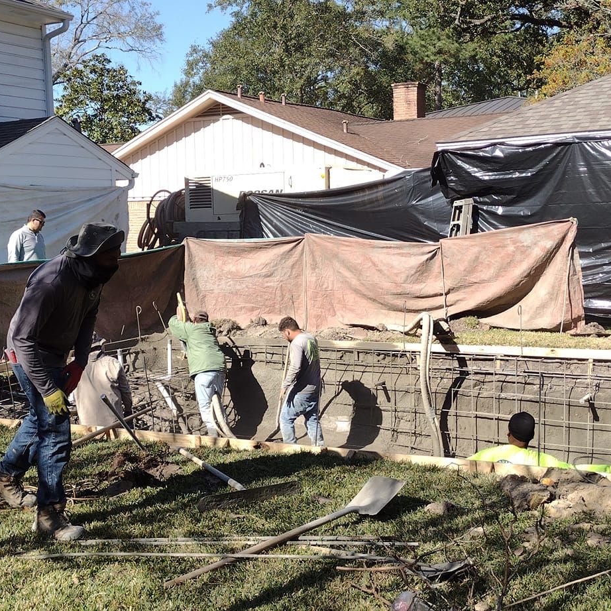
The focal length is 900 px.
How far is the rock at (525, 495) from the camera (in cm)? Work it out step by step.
Endpoints: (502, 491), (552, 492)
Actual size ≈ 29.0 cm
Size in the image = √((552 − 502)² + (492 − 491)²) = 50 px
Distance = focal length × actual size / size in the image = 900 × 29.0 / 50 = 522.0 cm
